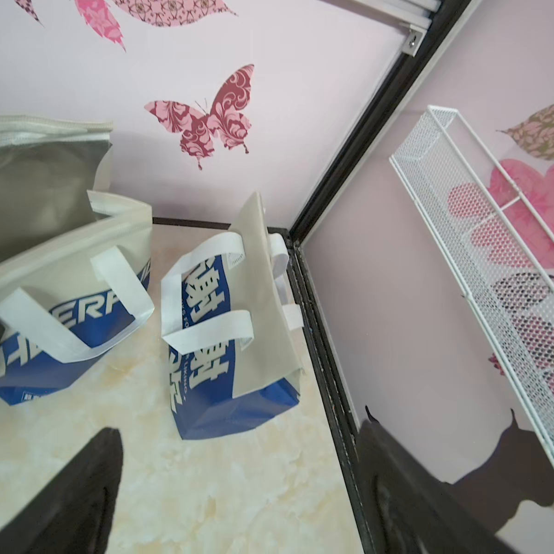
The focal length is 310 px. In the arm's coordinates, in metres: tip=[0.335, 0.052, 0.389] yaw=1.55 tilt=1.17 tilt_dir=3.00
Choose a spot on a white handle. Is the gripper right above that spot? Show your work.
White handle: pixel (17, 310)
Going straight down, the gripper lands at: (155, 515)
Offset right in the picture ≈ -0.152 m
Offset up in the picture ≈ 0.119 m
Picture right, in the arm's axes = (cos(yaw), sin(yaw)) = (cos(1.55), sin(1.55)) = (0.021, 1.000)
Picture up, in the arm's axes = (-sin(yaw), cos(yaw)) = (-1.000, 0.021)
Move = offset right × picture right + offset up × picture up = -0.152 × (0.021, 1.000) + 0.119 × (-1.000, 0.021) = (-0.122, -0.150) m
Goal = tip + move = (0.335, 0.052) + (-0.122, -0.150) = (0.213, -0.098) m
Length of the move = √((-0.122)² + (-0.150)²) = 0.193 m
Lined up (within 0.02 m)? 0.193 ≥ 0.02, so no
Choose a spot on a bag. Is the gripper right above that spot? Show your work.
Bag: pixel (230, 318)
Going straight down, the gripper lands at: (155, 515)
Offset right in the picture ≈ 0.034 m
Offset up in the picture ≈ 0.140 m
Picture right, in the arm's axes = (cos(yaw), sin(yaw)) = (cos(1.55), sin(1.55)) = (0.021, 1.000)
Picture up, in the arm's axes = (-sin(yaw), cos(yaw)) = (-1.000, 0.021)
Move = offset right × picture right + offset up × picture up = 0.034 × (0.021, 1.000) + 0.140 × (-1.000, 0.021) = (-0.139, 0.037) m
Goal = tip + move = (0.335, 0.052) + (-0.139, 0.037) = (0.196, 0.089) m
Length of the move = √((-0.139)² + 0.037²) = 0.144 m
Lined up (within 0.02 m)? 0.144 ≥ 0.02, so no
